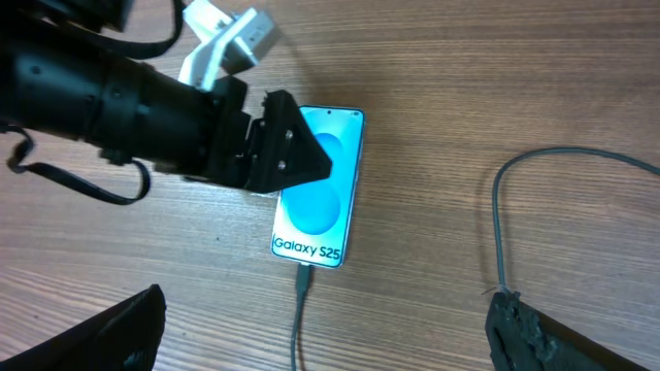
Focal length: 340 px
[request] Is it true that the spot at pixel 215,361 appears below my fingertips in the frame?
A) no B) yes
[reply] B) yes
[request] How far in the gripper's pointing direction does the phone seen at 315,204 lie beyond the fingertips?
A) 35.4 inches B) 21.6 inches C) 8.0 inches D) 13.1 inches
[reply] C) 8.0 inches
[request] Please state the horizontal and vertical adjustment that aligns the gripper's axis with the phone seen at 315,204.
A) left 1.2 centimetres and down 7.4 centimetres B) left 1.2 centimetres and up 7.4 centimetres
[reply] A) left 1.2 centimetres and down 7.4 centimetres
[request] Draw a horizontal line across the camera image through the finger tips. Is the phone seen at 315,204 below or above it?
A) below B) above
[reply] B) above
